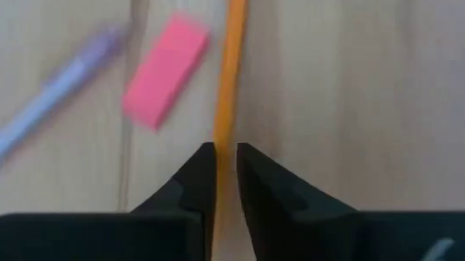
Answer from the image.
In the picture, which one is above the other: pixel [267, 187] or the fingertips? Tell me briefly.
In the picture, the fingertips are above pixel [267, 187].
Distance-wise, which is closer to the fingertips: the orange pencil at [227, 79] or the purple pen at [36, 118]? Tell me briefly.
Closest is the orange pencil.
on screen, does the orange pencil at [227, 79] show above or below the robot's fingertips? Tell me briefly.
The orange pencil at [227, 79] appears above the robot's fingertips in the picture.
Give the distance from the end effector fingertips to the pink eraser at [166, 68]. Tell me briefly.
I'd put it at 4.6 centimetres.
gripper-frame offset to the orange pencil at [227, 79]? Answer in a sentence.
Move 0.1 centimetres to the right, 2.6 centimetres up and 2.1 centimetres forward.
